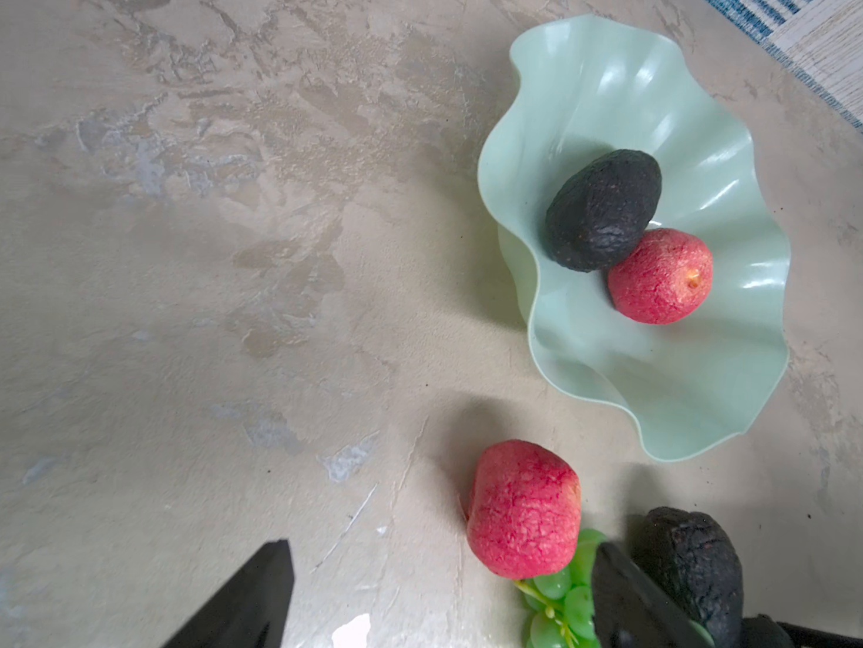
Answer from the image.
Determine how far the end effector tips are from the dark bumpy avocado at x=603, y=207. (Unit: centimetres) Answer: Approximately 19.5 cm.
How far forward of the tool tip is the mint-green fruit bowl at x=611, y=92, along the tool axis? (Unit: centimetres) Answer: 22.0 cm.
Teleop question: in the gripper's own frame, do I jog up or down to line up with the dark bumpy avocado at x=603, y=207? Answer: In the gripper's frame, pointing straight at the dark bumpy avocado at x=603, y=207 requires the gripper to move up.
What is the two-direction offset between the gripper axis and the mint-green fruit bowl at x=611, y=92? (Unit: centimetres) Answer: You'd move 11.0 cm to the right and 10.7 cm up.
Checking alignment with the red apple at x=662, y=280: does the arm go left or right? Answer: It's right for the red apple at x=662, y=280.
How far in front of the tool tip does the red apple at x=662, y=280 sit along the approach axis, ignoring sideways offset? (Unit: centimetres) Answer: 16.2 cm from the fingertips.
